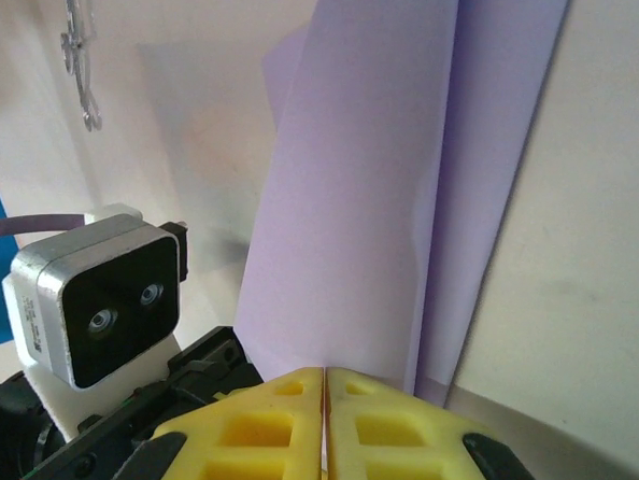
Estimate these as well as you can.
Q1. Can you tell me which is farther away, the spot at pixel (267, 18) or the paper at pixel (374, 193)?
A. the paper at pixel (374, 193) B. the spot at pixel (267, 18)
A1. B. the spot at pixel (267, 18)

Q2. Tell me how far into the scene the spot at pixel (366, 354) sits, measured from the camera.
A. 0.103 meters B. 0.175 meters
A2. A. 0.103 meters

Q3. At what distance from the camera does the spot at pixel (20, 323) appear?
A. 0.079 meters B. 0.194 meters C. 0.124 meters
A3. C. 0.124 meters

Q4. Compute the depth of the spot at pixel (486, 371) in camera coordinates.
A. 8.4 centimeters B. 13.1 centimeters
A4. A. 8.4 centimeters

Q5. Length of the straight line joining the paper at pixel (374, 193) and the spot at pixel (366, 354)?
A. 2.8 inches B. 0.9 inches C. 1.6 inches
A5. C. 1.6 inches

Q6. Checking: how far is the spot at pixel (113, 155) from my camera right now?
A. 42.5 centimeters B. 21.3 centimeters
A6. A. 42.5 centimeters

